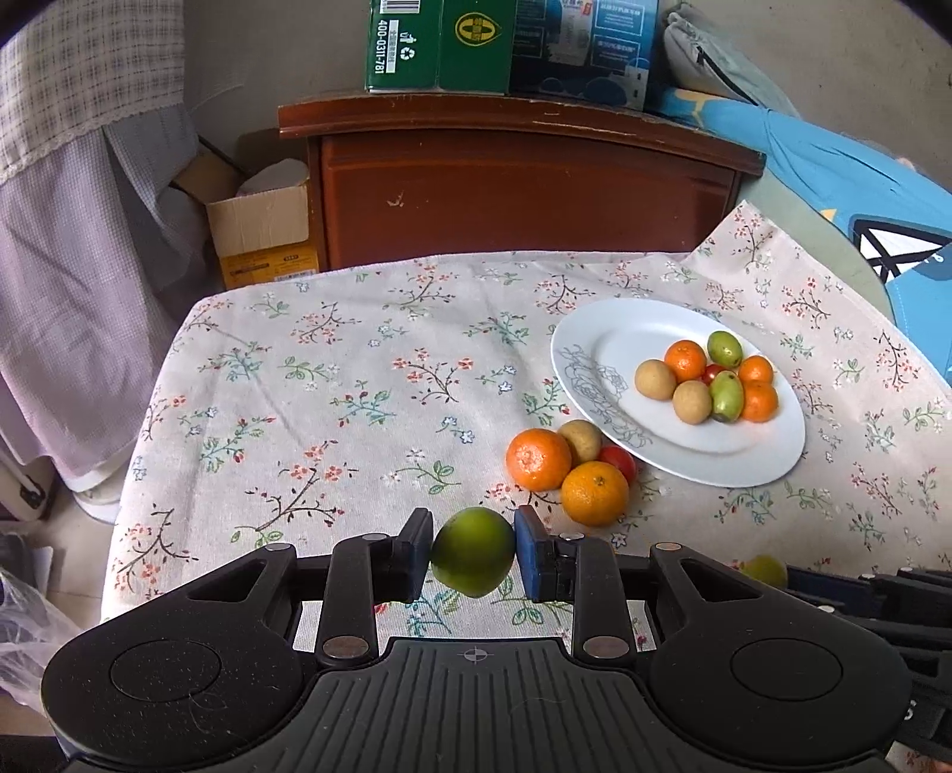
**width of the orange @ (536, 455) less than 6 cm? Write 1 for yes and 0 for no.**
1

**To bring the cardboard box @ (424, 44) to the blue carton @ (583, 49), should the robot move it toward the left or the right side of the image?**
Right

**Ignoring left and right, is the blue carton @ (583, 49) up or down from the orange @ (536, 455) in the picture?**
Up

**To head to the orange @ (536, 455), should the cardboard box @ (424, 44) move down or up in the image?**
Down

